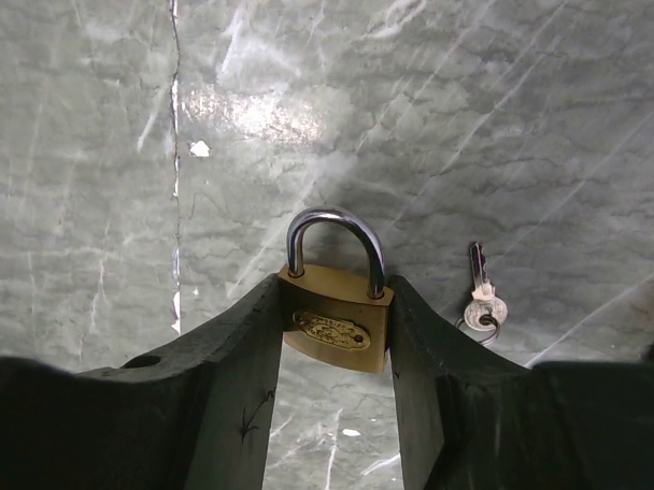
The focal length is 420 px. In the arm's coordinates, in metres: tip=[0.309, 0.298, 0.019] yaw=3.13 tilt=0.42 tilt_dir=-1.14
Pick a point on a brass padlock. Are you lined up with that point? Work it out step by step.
Brass padlock: at (336, 312)
Going straight down, the gripper lands at: (336, 282)
Gap right in the picture ≈ 0.005 m
Gap up in the picture ≈ 0.002 m
Picture right, in the arm's axes = (cos(yaw), sin(yaw)) = (cos(3.13), sin(3.13)) = (-1.000, 0.012)
Picture up, in the arm's axes = (-sin(yaw), cos(yaw)) = (-0.012, -1.000)
Move = gap right × picture right + gap up × picture up = 0.005 × (-1.000, 0.012) + 0.002 × (-0.012, -1.000) = (-0.005, -0.002) m
Goal = tip + move = (0.309, 0.298) + (-0.005, -0.002) = (0.304, 0.296) m
Length of the move = √((-0.005)² + (-0.002)²) = 0.005 m
Lined up (within 0.02 m)? 0.005 < 0.02, so yes
